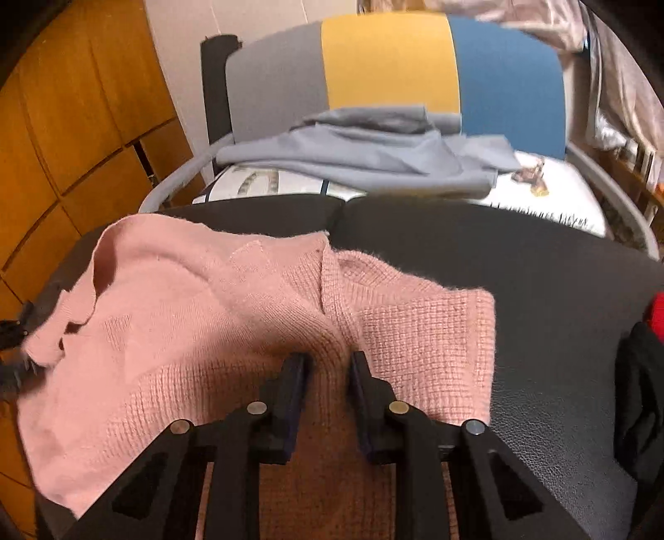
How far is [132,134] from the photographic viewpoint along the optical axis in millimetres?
763

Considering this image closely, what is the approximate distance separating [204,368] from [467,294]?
0.142 m

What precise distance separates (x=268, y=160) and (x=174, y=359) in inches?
23.66

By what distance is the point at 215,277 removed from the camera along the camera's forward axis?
0.152 meters

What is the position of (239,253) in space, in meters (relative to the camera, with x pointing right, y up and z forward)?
(-0.056, 0.024, 0.158)

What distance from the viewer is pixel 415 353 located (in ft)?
0.384

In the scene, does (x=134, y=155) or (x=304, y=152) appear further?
(x=134, y=155)

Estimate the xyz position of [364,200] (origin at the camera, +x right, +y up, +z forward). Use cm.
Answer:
(4.3, 10.0, 27.3)

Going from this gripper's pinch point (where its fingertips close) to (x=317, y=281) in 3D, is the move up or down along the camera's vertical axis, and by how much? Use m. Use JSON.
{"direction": "up", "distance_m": 0.041}

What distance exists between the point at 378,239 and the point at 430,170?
32.3cm

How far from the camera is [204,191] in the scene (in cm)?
62.2

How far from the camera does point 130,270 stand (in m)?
0.182

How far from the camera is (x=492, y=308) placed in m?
0.118

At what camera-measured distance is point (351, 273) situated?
164 mm

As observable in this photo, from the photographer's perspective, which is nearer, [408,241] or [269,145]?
[408,241]

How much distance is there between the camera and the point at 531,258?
0.179 m

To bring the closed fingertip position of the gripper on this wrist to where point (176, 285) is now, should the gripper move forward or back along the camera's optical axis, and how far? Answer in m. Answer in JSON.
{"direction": "forward", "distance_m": 0.035}

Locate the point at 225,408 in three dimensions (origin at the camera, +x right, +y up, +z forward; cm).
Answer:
(-4.8, -5.7, 10.7)

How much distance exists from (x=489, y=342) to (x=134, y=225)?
279mm

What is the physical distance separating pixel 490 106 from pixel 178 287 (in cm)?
79.9

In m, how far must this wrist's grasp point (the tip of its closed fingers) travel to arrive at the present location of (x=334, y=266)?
0.052

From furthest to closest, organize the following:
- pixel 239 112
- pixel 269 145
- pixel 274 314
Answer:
1. pixel 239 112
2. pixel 269 145
3. pixel 274 314

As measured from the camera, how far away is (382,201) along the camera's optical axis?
26.4 cm

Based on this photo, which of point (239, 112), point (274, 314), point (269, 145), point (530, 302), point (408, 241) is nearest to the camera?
point (274, 314)

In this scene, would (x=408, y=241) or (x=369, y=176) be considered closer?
(x=408, y=241)

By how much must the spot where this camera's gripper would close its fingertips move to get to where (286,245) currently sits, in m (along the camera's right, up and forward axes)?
(-0.027, 0.066, 0.037)

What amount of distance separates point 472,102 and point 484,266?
62.1cm
